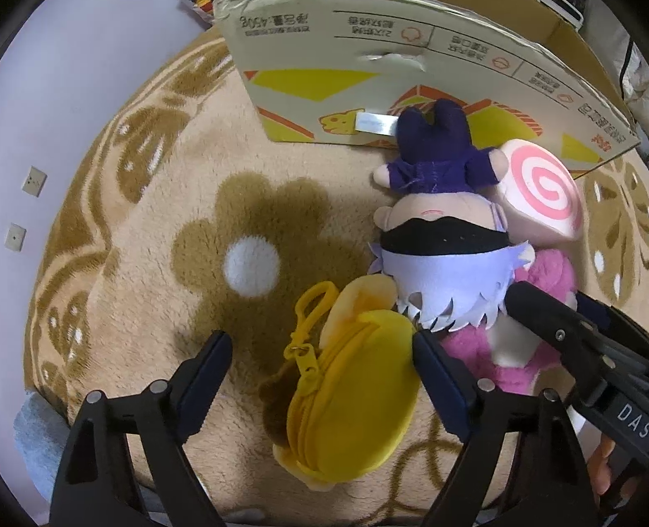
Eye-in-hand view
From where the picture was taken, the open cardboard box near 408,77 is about 8.6 centimeters away.
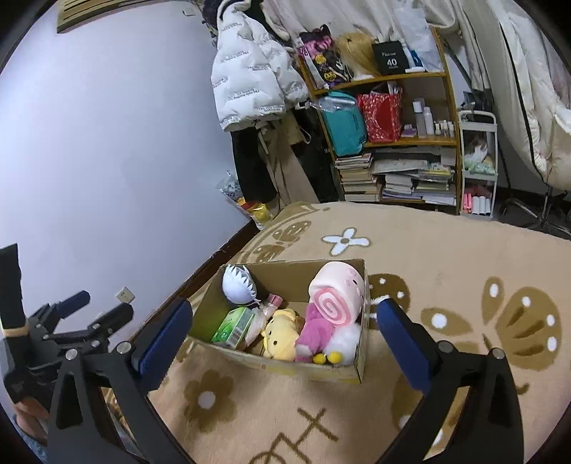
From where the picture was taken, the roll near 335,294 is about 24.9 centimeters away.
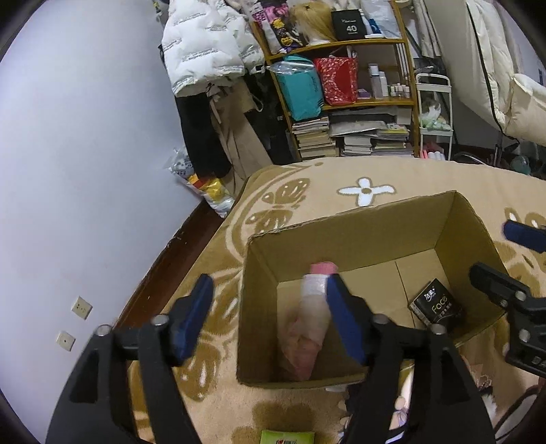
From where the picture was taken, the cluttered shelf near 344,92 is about 82.8 centimeters away.
